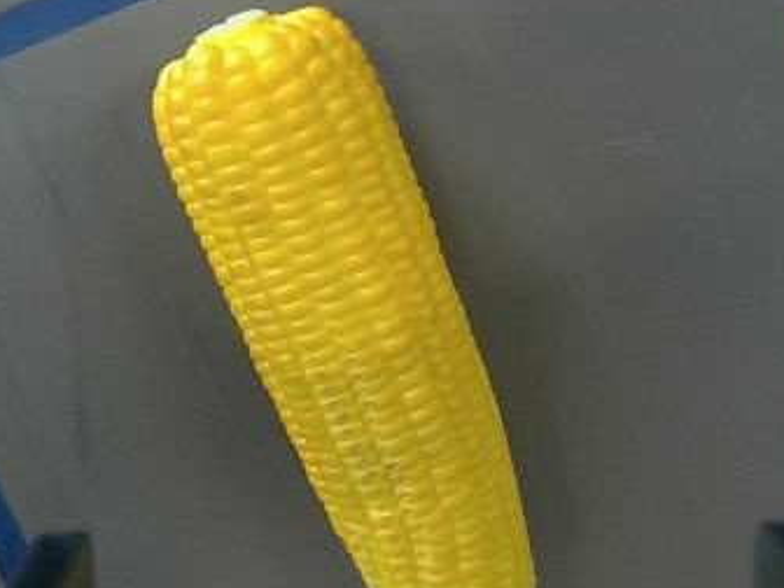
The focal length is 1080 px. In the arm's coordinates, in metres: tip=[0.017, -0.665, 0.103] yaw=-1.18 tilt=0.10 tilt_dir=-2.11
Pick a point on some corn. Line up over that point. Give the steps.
Corn: at (339, 351)
Going straight down, the gripper lands at: (370, 378)
Offset right in the picture ≈ -0.006 m
Offset up in the picture ≈ 0.006 m
Picture right, in the arm's axes = (cos(yaw), sin(yaw)) = (cos(-1.18), sin(-1.18)) = (0.381, -0.925)
Picture up, in the arm's axes = (-sin(yaw), cos(yaw)) = (0.925, 0.381)
Move = offset right × picture right + offset up × picture up = -0.006 × (0.381, -0.925) + 0.006 × (0.925, 0.381) = (0.003, 0.008) m
Goal = tip + move = (0.017, -0.665) + (0.003, 0.008) = (0.020, -0.657) m
Length of the move = √(0.003² + 0.008²) = 0.009 m
Lined up before moving (within 0.02 m)? 0.009 < 0.02, so yes
